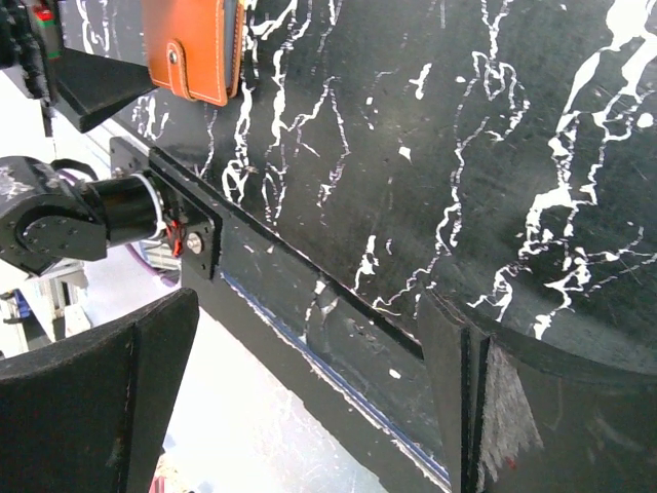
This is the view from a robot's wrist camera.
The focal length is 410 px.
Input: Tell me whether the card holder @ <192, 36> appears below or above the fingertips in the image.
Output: Above.
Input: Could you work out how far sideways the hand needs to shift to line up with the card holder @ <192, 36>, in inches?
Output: Left: 3.2 in.
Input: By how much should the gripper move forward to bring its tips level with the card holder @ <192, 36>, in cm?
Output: About 20.0 cm.
